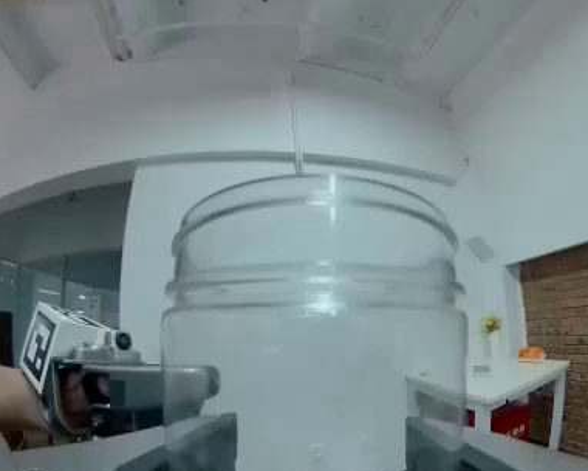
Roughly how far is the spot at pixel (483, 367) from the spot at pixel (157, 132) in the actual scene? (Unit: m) 2.42
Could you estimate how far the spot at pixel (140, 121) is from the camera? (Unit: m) 1.49
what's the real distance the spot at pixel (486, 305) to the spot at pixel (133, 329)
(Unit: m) 2.26
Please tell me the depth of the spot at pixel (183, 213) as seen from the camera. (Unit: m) 1.31
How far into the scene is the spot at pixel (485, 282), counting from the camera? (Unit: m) 1.38
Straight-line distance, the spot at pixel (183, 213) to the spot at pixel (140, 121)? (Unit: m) 0.82
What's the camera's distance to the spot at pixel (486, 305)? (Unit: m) 1.31
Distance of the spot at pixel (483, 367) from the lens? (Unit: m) 0.87
